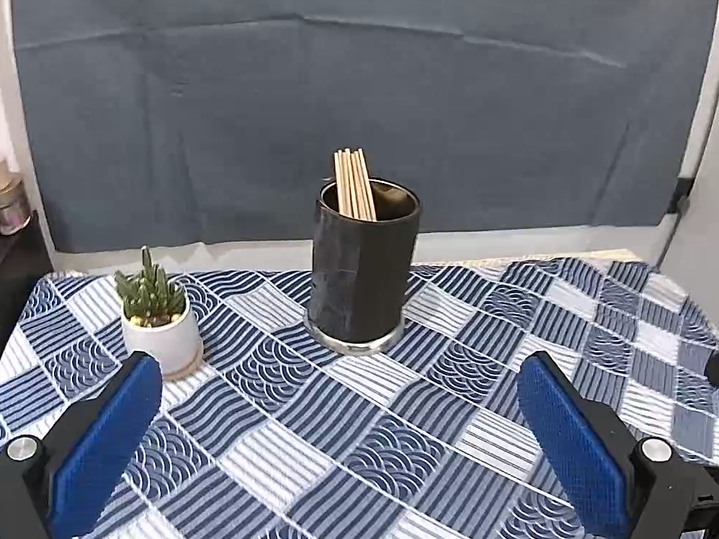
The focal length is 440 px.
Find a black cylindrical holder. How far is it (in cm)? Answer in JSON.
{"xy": [362, 267], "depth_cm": 42.7}
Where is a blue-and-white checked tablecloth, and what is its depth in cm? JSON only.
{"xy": [374, 469], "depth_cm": 35.2}
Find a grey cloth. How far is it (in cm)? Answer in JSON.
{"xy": [338, 37], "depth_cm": 50.4}
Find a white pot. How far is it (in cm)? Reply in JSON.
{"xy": [156, 318], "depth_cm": 39.6}
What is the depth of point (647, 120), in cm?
65.4
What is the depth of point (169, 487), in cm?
31.2
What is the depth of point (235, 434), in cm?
36.9
